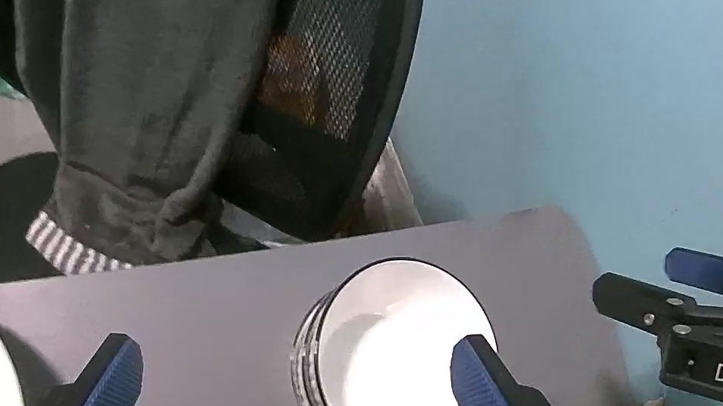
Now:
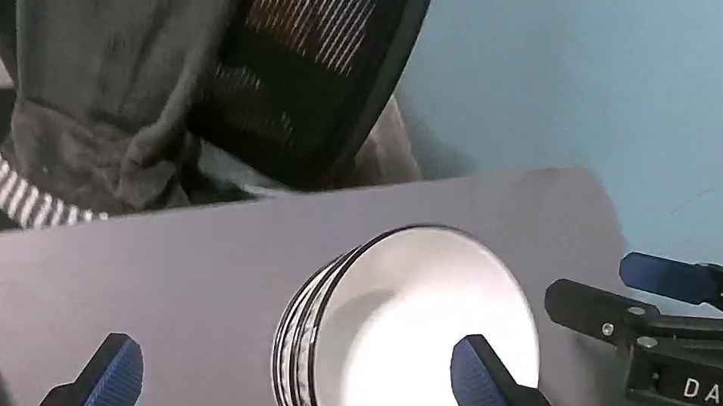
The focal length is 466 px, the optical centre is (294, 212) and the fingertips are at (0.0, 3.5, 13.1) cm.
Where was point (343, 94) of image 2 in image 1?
[344, 156]
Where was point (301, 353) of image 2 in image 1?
[309, 363]
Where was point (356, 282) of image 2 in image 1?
[349, 305]
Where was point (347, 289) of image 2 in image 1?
[340, 312]
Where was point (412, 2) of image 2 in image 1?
[392, 82]
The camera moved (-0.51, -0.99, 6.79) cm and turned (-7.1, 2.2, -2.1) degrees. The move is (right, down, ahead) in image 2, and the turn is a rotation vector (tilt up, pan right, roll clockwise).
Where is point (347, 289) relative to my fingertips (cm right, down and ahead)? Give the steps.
Match in image 1: (340, 312)
Lens distortion: small
Corrected for the turn = (340, 312) rotated by (7.1, -2.2, 2.1) degrees = (319, 254)
Parallax in y = 254 − 289 = -35 px
Pixels from centre = 254 − 212 = 42 px
Depth = (focal length × move down − pixels from centre × move ahead) / parallax = (466 × (-0.99) − 42 × 6.79) / (-35) = (-461.34 − 285.18) / (-35) = -746.52 / (-35) = 21.3 cm
Right of the camera = (x − centre x) × depth / focal length = (347 − 294) × 21.3 / 466 = 2.4 cm
Down from the camera = (y − centre y) × depth / focal length = (289 − 212) × 21.3 / 466 = 3.5 cm
Offset = (right, down, depth) − fingertips = (2.4, 3.5, 21.3) − (0.0, 3.5, 13.1) = (2.4, 0.0, 8.2) cm
Between the fingers? no
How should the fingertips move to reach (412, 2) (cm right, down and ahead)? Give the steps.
Match in image 1: (392, 82)
Lens distortion: too large to triangulate
Estimated depth ≈ 23.4 cm
Right of the camera ≈ 6.5 cm
Down from the camera ≈ -11.6 cm
Offset = (right, down, depth) − fingertips = (6.5, -11.6, 23.4) − (0.0, 3.5, 13.1) = (6.5, -15.1, 10.3) cm
Between the fingers? no
